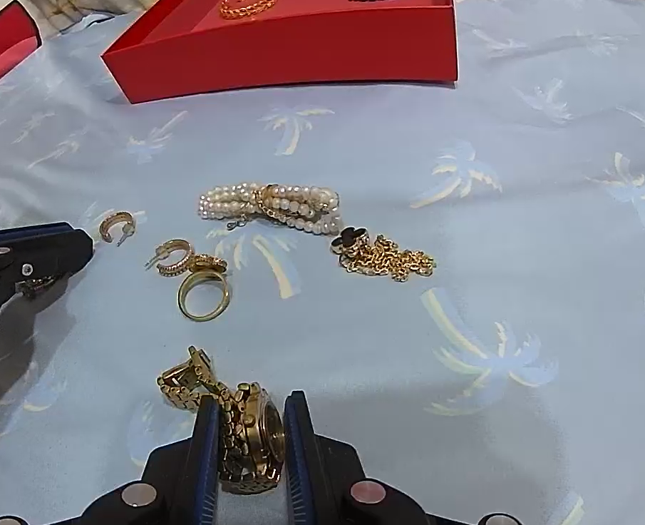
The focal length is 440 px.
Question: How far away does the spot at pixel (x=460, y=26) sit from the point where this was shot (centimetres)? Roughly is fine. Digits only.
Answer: 30

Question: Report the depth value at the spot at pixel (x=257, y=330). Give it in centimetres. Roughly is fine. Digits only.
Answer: 15

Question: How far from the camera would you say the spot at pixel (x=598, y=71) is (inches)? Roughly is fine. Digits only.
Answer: 10

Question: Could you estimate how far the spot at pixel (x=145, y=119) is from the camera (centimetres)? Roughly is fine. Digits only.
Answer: 28

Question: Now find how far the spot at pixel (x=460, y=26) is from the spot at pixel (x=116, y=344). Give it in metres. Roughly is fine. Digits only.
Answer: 0.32

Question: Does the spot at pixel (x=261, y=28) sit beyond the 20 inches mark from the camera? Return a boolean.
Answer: false

